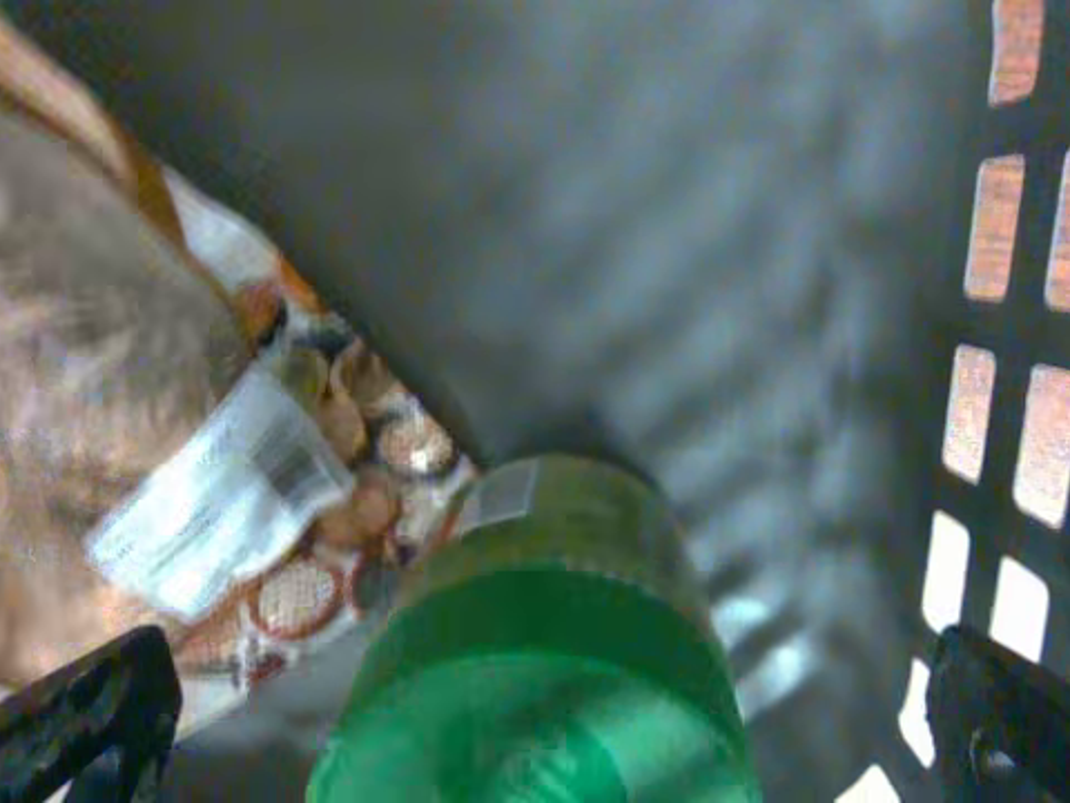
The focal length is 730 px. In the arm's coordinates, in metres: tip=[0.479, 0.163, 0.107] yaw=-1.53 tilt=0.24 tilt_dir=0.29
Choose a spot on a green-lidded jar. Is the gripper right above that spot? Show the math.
Green-lidded jar: at (533, 636)
Spot straight below the gripper: (558, 665)
Offset right in the picture ≈ -0.003 m
Offset up in the picture ≈ 0.005 m
Picture right, in the arm's axes = (cos(yaw), sin(yaw)) = (cos(-1.53), sin(-1.53)) = (0.041, -0.999)
Picture up, in the arm's axes = (-sin(yaw), cos(yaw)) = (0.999, 0.041)
Move = offset right × picture right + offset up × picture up = -0.003 × (0.041, -0.999) + 0.005 × (0.999, 0.041) = (0.005, 0.003) m
Target = tip + move = (0.479, 0.163) + (0.005, 0.003) = (0.484, 0.166) m
Distance to move = √(0.005² + 0.003²) = 0.006 m
Lined up (within 0.02 m)? 0.006 < 0.02, so yes
